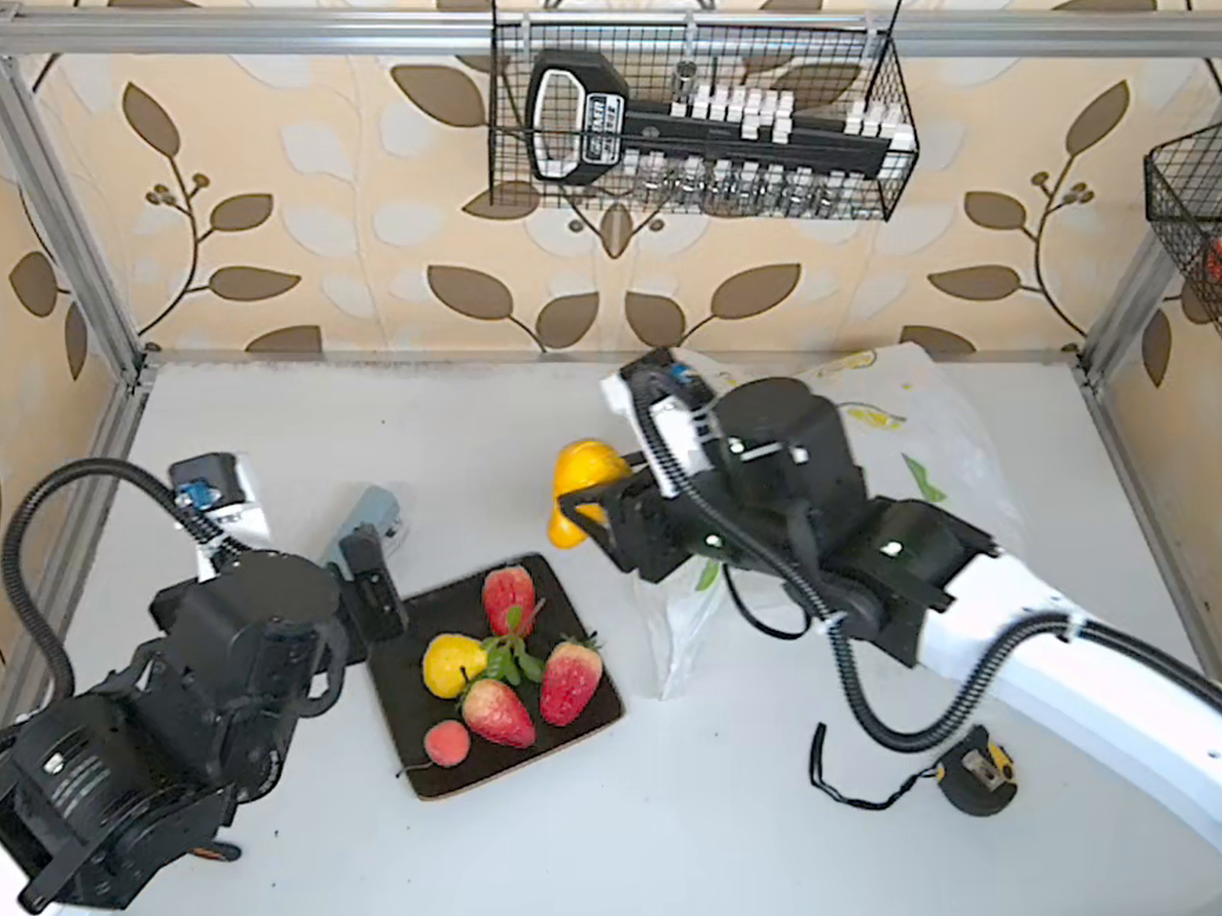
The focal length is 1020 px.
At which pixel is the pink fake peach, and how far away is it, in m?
(449, 742), 0.886 m
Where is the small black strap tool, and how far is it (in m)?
(976, 776), 0.869 m
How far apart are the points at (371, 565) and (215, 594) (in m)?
0.152
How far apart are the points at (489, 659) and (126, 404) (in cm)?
62.1
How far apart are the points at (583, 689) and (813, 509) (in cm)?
40.2
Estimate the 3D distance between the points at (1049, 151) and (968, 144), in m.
0.086
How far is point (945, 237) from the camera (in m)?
1.129
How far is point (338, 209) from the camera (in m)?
1.099
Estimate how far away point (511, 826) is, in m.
0.899
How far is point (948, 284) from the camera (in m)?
1.173
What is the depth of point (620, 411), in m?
0.671
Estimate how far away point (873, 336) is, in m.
1.245
